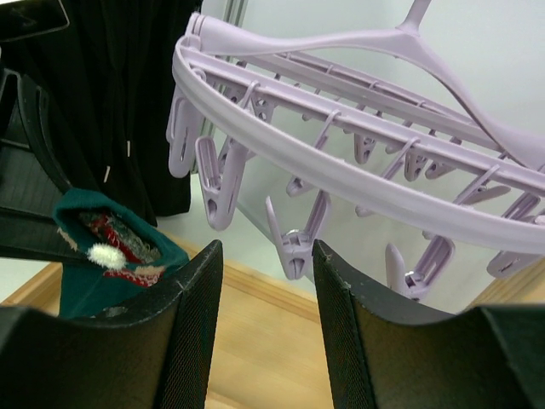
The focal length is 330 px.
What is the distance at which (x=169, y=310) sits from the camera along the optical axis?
7.8 cm

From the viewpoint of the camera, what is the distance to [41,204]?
0.19 m

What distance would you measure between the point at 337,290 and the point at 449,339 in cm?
5.8

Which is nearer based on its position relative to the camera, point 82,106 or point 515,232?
point 515,232

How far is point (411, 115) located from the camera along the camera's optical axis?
1.117ft

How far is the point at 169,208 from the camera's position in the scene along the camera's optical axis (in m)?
0.66

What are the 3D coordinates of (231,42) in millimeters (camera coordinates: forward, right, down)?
(278, -34, -137)

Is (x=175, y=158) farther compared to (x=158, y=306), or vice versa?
(x=175, y=158)

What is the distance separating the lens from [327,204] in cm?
17.3

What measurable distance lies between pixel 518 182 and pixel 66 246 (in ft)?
1.03

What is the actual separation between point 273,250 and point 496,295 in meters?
0.43

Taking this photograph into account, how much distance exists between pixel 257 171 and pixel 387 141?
534 millimetres

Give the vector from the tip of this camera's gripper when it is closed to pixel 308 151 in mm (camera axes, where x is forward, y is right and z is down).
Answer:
(5, 19, -46)

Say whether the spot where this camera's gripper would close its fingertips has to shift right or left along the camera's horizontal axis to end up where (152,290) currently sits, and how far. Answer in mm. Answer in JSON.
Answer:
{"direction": "left", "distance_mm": 31}

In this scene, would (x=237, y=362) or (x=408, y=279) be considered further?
(x=237, y=362)

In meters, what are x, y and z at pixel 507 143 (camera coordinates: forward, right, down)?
(0.283, 0.204, -0.053)

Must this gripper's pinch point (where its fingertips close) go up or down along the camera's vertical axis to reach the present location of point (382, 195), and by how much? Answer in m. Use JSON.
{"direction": "up", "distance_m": 0.025}

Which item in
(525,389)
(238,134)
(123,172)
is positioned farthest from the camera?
(123,172)

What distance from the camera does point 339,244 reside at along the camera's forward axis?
25.45 inches

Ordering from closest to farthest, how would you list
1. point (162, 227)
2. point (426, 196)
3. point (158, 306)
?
point (158, 306) < point (426, 196) < point (162, 227)

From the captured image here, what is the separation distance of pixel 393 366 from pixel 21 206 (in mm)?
211

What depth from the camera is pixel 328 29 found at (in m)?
0.57

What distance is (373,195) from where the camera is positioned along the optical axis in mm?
151

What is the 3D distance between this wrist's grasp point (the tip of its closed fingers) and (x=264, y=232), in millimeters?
616

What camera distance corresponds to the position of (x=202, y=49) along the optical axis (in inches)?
10.82

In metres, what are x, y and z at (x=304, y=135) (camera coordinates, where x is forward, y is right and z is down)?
(0.655, 0.066, -0.137)
